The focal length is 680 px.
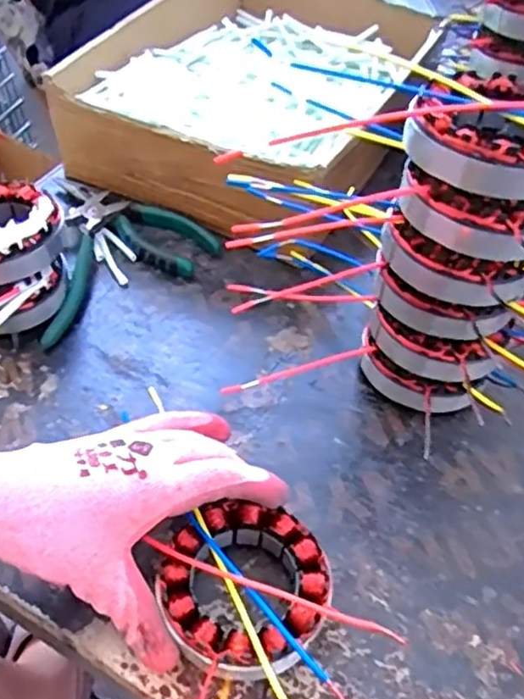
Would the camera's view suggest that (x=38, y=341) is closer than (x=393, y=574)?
No

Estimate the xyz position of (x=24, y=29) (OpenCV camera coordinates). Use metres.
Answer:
(-0.357, -0.480, 1.032)

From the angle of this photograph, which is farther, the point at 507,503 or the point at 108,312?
the point at 108,312

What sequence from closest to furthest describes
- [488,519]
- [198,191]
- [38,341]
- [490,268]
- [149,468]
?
[149,468] < [490,268] < [488,519] < [38,341] < [198,191]

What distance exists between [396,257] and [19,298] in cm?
24.2

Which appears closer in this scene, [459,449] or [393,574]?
[393,574]

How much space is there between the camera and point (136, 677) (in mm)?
329

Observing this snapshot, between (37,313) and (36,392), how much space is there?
0.190ft

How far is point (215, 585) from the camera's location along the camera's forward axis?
1.183 ft

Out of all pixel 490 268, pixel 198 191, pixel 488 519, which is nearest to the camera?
pixel 490 268

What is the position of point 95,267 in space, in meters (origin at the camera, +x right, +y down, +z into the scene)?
(-0.127, -0.062, 0.518)

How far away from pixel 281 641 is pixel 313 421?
0.16 m

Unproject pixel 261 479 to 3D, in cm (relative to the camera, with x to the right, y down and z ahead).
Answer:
(0.0, 6.7, 34.8)

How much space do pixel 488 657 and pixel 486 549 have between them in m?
0.06

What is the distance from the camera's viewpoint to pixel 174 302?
503mm

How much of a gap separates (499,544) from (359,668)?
11.2cm

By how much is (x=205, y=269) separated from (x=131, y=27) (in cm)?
23.6

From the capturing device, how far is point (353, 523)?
39.4 cm

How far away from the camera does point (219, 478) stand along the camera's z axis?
331mm

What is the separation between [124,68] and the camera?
579mm

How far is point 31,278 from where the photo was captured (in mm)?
446

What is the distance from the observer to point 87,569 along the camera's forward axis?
0.30 m

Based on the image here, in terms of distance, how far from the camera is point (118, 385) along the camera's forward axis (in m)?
0.45
